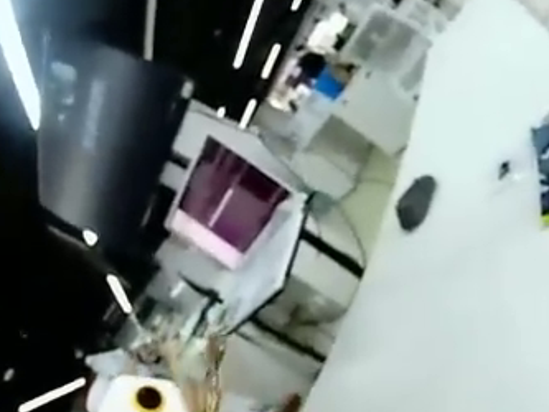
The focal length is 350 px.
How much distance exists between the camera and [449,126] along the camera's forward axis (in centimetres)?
58.3

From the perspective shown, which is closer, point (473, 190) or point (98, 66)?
point (473, 190)

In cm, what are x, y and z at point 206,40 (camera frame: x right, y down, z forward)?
(-79.0, -228.5, 432.7)

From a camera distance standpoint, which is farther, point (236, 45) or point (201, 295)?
point (236, 45)

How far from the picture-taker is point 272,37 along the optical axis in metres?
5.301

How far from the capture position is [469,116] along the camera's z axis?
52.5cm

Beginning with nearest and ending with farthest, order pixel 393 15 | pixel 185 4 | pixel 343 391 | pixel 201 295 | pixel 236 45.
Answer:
pixel 343 391, pixel 201 295, pixel 393 15, pixel 185 4, pixel 236 45

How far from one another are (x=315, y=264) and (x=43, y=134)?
161.3cm

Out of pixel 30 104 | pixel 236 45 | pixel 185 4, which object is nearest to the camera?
pixel 30 104

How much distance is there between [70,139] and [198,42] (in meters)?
4.000

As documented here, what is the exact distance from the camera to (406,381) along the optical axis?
31.1cm

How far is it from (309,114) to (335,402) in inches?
121.94

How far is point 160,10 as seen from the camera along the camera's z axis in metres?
3.095

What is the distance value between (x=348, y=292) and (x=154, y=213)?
1425mm

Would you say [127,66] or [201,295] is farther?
[201,295]

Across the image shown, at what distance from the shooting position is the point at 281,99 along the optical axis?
520.0cm

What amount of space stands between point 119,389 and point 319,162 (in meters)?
3.515

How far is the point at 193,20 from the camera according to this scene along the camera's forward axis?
3.766 meters

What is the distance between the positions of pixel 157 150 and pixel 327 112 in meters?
2.612

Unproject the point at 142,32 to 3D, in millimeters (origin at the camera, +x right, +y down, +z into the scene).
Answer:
(-1190, -1804, 3023)

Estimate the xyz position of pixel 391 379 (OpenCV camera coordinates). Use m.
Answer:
(0.137, 0.180, 0.335)

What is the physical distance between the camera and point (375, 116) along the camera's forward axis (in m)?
2.739

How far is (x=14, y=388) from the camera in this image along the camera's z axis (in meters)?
3.148
